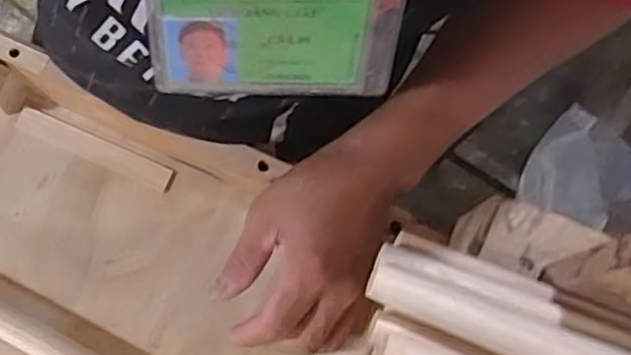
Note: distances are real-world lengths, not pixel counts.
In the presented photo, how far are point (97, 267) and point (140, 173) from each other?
92 millimetres

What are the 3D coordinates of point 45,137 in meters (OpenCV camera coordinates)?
(-0.249, -0.037, 0.548)

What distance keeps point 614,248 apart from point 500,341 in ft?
0.235

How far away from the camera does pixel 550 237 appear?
0.428 meters

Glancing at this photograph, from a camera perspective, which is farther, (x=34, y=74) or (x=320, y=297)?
(x=34, y=74)

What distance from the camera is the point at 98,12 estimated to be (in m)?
0.390

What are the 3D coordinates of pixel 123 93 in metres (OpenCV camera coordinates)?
(-0.146, -0.064, 0.462)

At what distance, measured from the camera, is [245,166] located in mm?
514

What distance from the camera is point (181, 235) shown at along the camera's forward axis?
0.542 m

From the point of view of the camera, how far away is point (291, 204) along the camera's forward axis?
42.1 centimetres

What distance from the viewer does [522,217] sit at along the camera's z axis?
1.393ft

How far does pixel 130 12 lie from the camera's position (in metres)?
0.376

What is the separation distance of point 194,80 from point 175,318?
30.0 cm

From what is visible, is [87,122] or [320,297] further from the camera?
[87,122]

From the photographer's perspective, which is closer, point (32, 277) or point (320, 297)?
point (320, 297)

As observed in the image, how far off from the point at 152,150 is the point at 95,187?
62 mm

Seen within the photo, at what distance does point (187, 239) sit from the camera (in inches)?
21.31

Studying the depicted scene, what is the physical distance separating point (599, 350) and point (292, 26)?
0.677 feet

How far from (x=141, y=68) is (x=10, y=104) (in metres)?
0.210

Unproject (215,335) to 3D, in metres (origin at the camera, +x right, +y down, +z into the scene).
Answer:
(-0.084, 0.130, 0.523)

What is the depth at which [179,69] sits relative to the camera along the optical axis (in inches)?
10.74
